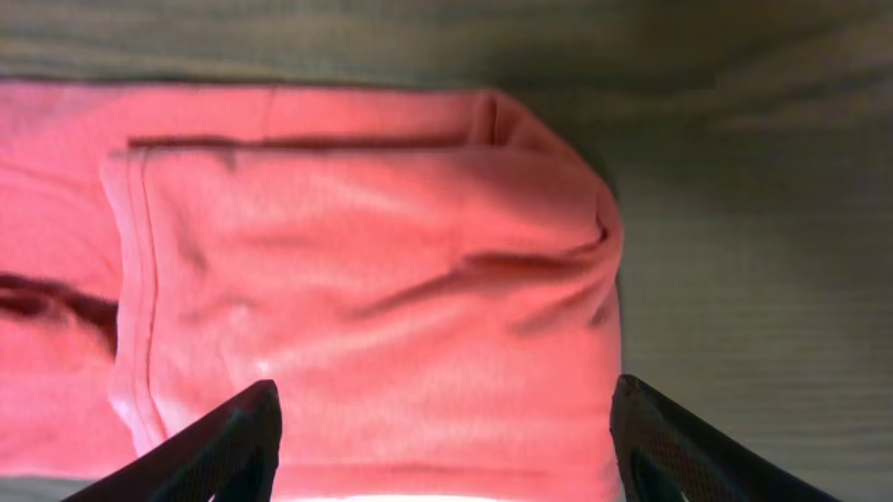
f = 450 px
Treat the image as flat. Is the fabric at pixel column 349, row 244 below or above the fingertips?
above
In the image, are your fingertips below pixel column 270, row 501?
no
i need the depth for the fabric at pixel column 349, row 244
~20.0cm
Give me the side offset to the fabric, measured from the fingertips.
4.2cm left
